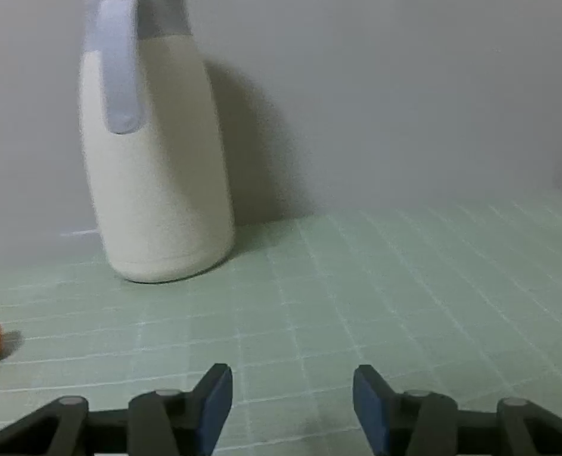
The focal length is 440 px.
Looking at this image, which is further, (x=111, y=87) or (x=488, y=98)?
(x=488, y=98)

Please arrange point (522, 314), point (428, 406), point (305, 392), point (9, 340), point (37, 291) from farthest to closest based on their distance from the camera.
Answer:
point (37, 291) > point (9, 340) > point (522, 314) > point (305, 392) > point (428, 406)

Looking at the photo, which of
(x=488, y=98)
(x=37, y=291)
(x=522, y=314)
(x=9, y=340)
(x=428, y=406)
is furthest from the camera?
(x=488, y=98)

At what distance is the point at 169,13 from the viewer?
325mm

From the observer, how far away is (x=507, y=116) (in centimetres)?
49.4

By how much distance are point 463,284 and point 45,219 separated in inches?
18.09

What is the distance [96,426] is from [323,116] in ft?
1.432

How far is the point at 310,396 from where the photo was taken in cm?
23.1

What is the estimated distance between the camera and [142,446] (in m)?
0.069

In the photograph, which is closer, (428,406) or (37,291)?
(428,406)

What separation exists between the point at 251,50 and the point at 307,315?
0.956 feet

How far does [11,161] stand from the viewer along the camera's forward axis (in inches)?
17.97

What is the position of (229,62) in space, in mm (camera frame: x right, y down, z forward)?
(-55, -177, 448)

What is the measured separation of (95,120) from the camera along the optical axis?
0.336 meters

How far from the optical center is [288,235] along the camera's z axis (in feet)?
1.469

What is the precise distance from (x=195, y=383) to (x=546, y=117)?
52.9 centimetres

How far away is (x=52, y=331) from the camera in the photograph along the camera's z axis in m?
0.317

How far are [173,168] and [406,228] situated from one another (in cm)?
23.7

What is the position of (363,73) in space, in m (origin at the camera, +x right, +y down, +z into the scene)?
(0.089, -0.172, 0.465)

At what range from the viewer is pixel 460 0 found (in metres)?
0.444

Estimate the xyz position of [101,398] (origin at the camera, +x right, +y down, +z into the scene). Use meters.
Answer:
(-0.111, 0.102, 0.241)

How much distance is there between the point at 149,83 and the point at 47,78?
8.10 inches

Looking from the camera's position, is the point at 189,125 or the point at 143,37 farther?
the point at 189,125
